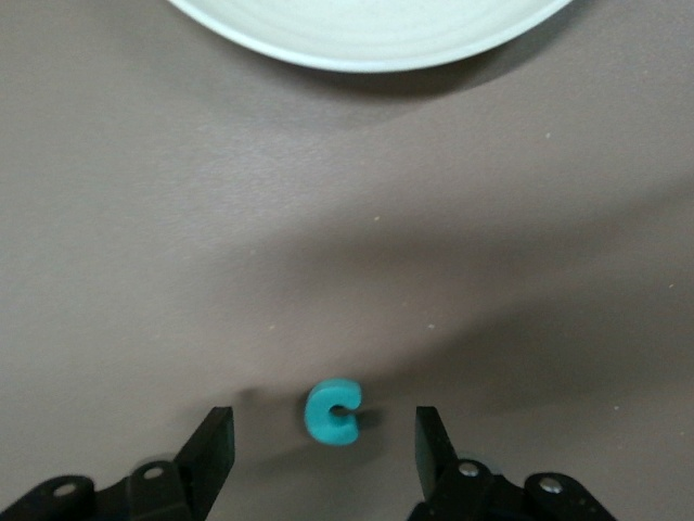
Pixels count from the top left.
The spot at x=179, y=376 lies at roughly 0.17 meters from the camera.
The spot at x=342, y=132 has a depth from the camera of 0.16 meters.
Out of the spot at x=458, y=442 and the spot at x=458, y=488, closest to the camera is the spot at x=458, y=488.
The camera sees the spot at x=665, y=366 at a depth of 0.17 meters.
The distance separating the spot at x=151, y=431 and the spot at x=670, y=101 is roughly 0.24 meters.
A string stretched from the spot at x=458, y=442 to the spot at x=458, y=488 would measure 0.08 meters.
